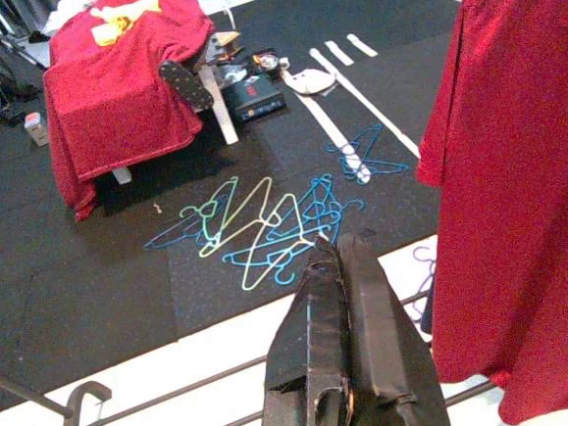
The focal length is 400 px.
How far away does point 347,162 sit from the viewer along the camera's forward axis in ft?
4.421

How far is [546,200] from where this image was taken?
16.73 inches

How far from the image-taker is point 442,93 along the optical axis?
42.8 cm

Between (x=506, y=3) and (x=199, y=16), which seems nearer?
(x=506, y=3)

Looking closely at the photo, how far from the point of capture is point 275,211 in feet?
4.139

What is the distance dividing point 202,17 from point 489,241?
4.140ft

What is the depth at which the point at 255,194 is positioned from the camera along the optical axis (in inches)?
52.58

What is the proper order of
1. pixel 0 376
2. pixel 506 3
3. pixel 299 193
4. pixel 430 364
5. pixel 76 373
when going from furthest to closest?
pixel 299 193, pixel 76 373, pixel 0 376, pixel 506 3, pixel 430 364

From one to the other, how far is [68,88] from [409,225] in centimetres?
106.7

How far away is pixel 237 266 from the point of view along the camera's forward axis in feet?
3.726

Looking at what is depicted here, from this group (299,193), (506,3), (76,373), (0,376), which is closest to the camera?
(506,3)

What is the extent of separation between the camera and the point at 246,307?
3.399 ft

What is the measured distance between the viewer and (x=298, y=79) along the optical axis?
1.800 m

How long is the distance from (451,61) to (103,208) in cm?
134.2

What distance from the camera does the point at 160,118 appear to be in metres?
1.247

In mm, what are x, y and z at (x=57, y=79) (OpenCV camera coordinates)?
(-668, -393, 1218)

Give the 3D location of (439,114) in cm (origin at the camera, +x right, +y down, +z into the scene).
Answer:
(17.1, -10.8, 43.9)

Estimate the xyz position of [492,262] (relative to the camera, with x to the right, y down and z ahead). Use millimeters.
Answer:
(265, 64, 504)

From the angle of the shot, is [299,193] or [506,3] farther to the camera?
[299,193]

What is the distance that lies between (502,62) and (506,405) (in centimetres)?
56.6

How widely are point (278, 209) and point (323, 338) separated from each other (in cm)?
119.6

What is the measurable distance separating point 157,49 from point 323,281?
1.270 m

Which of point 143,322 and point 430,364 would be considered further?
point 143,322
